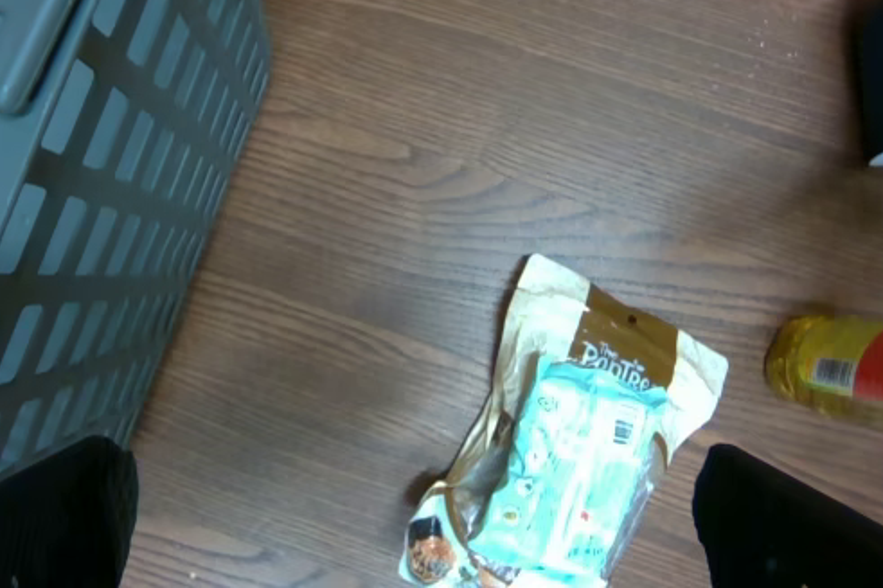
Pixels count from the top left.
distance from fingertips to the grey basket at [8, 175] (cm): 12
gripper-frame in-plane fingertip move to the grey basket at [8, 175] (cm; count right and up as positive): [-9, 3]
